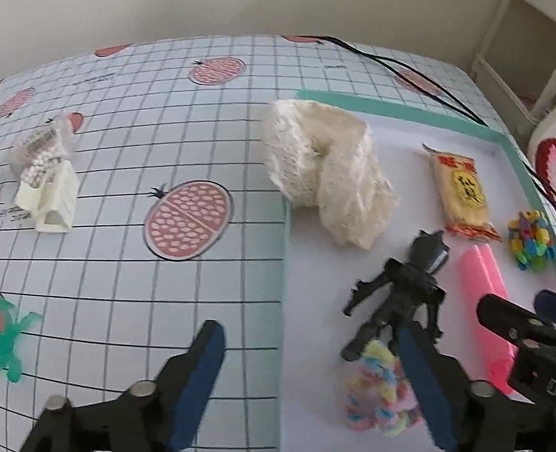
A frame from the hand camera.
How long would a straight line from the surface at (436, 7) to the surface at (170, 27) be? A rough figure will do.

Approx. 461 mm

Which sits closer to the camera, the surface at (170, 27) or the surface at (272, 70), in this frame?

The surface at (272, 70)

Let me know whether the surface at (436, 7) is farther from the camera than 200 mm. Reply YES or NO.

YES

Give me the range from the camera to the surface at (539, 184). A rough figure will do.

Approx. 278 mm

